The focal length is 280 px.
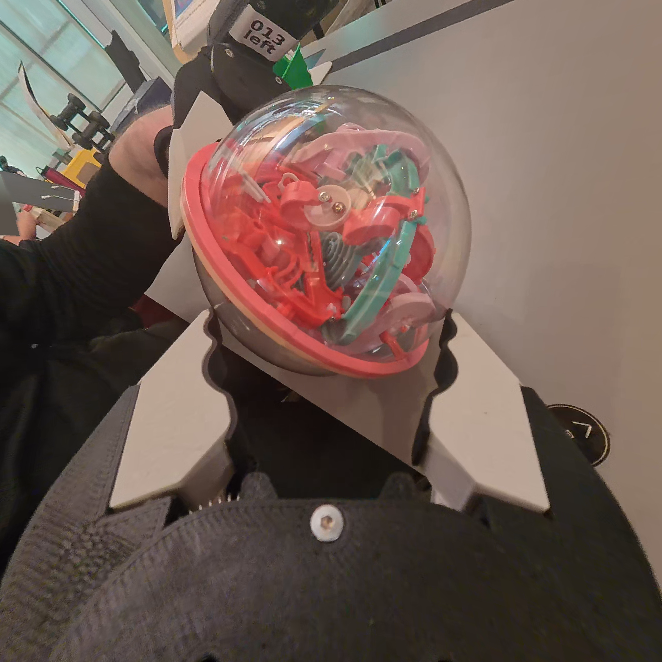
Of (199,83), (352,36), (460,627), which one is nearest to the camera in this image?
(460,627)

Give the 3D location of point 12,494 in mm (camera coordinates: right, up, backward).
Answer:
(-252, -130, -220)

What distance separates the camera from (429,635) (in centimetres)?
3.8

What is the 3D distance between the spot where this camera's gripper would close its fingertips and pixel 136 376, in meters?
0.334

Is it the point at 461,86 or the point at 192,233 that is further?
the point at 461,86

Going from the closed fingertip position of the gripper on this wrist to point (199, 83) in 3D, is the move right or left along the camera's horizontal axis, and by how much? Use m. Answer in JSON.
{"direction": "left", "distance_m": 0.085}

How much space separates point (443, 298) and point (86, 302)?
1.418 feet

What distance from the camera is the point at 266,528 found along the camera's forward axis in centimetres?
4.9

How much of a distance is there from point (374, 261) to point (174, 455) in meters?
0.094

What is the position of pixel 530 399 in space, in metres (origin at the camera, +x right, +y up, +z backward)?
(0.057, -0.020, -0.079)

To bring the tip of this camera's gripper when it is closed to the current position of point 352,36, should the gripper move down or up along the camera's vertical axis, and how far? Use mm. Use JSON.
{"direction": "up", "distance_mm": 622}

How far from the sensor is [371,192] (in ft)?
0.391

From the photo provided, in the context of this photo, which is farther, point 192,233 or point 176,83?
point 176,83

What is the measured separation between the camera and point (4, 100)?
3475 mm

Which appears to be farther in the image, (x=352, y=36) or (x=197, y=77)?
(x=352, y=36)

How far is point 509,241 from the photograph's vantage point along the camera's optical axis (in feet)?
0.745

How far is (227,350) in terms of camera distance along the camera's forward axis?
1.171 ft

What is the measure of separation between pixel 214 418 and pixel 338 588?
0.047m

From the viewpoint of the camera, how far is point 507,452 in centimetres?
6.5

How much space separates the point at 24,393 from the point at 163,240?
202 millimetres

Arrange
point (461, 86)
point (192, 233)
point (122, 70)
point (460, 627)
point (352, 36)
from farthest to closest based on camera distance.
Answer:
1. point (122, 70)
2. point (352, 36)
3. point (461, 86)
4. point (192, 233)
5. point (460, 627)

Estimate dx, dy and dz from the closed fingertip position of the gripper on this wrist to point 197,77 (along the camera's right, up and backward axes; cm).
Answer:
(-8.7, 14.9, -2.7)

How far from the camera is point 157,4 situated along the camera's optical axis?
12.700 feet

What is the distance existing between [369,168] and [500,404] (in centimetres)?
10.6

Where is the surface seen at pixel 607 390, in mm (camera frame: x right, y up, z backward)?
(158, -34, -159)

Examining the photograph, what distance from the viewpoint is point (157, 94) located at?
66.6 cm

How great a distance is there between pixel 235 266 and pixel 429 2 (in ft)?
2.273
